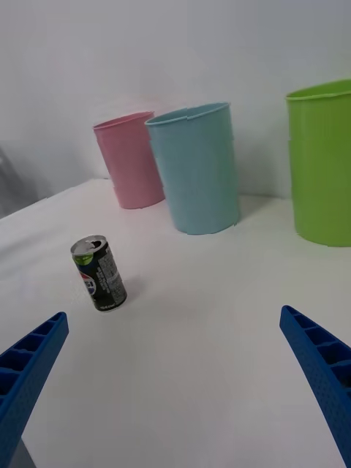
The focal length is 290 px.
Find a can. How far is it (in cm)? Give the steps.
Location: (94, 260)
Edges: (84, 237), (115, 307)
Size in the image = sqrt((115 - 84)^2 + (307 - 237)^2) = 77 px
Real size ≈ 11.2 cm
Depth = focal length * real size / size in the image = 290 * 11.2 / 77 = 42.2 cm
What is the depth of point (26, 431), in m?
0.288
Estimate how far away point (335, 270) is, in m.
0.402
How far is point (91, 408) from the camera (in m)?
0.296
